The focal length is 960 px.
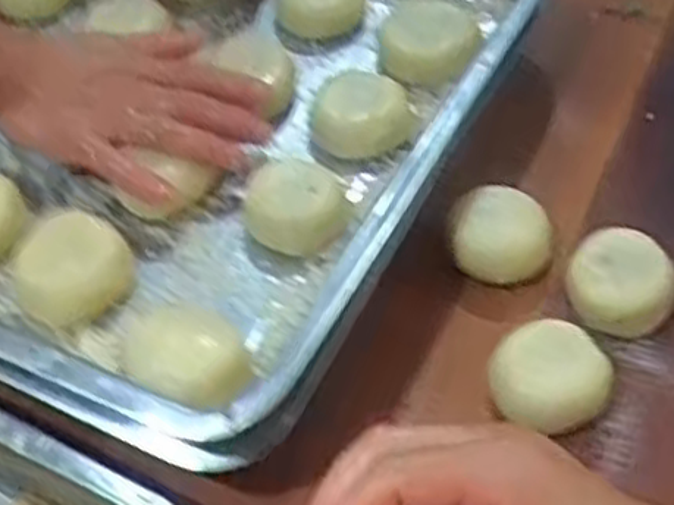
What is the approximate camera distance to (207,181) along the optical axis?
1.684 feet

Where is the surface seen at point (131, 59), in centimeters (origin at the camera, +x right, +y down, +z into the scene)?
(-11.2, -10.5, 52.5)

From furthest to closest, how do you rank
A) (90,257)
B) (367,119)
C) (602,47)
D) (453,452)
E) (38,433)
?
(602,47)
(367,119)
(90,257)
(38,433)
(453,452)

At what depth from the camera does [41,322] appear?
0.481m

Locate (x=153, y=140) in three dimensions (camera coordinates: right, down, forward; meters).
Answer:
(-0.099, -0.061, 0.521)

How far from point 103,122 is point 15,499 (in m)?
0.200

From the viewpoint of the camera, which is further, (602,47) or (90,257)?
(602,47)

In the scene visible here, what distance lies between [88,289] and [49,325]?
0.085 ft

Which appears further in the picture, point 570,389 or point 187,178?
point 187,178

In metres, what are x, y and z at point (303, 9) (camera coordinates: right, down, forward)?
(-0.022, -0.157, 0.619)

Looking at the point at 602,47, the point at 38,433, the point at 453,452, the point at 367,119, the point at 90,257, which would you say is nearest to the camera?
the point at 453,452

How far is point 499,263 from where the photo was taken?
508mm

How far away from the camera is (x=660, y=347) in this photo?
47.7 cm

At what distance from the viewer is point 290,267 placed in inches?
19.42

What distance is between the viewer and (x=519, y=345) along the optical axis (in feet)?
1.480

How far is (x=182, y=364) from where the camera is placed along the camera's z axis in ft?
1.396

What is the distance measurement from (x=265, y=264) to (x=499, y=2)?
0.267 meters

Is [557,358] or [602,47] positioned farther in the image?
[602,47]

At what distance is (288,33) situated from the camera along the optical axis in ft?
2.032

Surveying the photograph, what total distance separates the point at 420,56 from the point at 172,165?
170 millimetres

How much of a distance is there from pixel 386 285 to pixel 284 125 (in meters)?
0.123

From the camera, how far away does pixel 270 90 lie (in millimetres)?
552

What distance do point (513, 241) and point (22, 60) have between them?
0.280 meters
